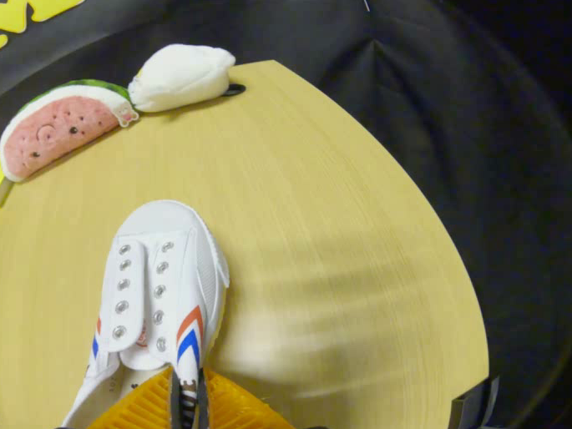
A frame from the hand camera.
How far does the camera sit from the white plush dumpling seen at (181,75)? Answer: Roughly 35.0 cm.
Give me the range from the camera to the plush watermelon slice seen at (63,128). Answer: The plush watermelon slice seen at (63,128) sits about 32.8 cm away.
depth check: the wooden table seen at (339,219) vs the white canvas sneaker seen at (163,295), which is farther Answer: My answer is the wooden table.
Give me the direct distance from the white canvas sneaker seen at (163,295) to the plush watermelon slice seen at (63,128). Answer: Around 42.9 cm, point to point.
